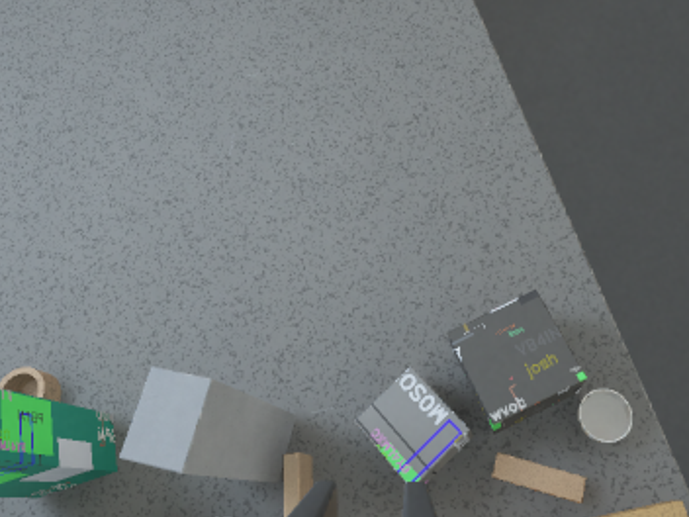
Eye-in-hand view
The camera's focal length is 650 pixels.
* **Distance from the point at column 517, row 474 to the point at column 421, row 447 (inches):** 3 in
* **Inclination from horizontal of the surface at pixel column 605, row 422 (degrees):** 0°
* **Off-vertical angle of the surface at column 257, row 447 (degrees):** 0°
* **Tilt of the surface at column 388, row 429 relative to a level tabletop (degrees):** 0°
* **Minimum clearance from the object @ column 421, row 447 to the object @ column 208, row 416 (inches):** 2 in
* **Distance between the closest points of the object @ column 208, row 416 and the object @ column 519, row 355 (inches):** 5 in
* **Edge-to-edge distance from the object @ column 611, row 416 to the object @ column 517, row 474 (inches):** 1 in
